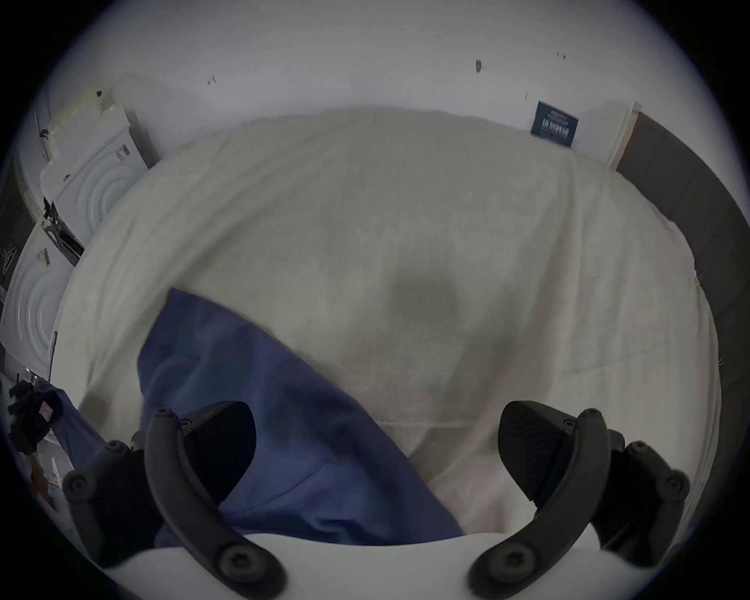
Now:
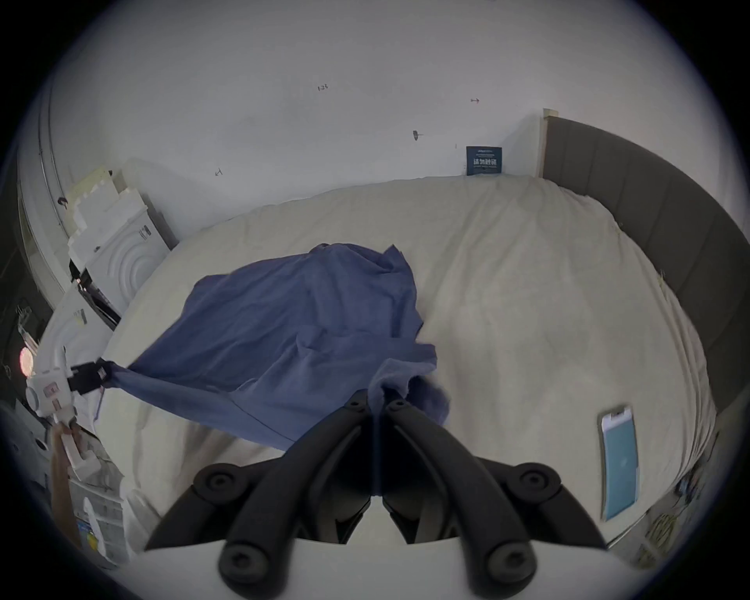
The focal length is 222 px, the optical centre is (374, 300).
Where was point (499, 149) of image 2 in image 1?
[575, 120]
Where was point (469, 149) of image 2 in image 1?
[541, 106]
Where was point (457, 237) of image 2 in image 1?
[555, 212]
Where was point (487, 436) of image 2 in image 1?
out of view
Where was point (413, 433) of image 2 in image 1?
on the gripper
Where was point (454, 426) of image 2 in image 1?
out of view
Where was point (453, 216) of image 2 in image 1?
[538, 175]
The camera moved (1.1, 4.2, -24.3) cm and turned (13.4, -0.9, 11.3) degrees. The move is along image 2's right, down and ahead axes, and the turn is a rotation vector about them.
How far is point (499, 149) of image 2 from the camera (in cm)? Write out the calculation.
Same point in image 1: (575, 120)
Lens distortion: too large to triangulate
Estimated depth ≈ 74.7 cm
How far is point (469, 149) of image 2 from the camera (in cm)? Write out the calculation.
Same point in image 1: (541, 106)
Lens distortion: too large to triangulate
Estimated depth ≈ 77.4 cm
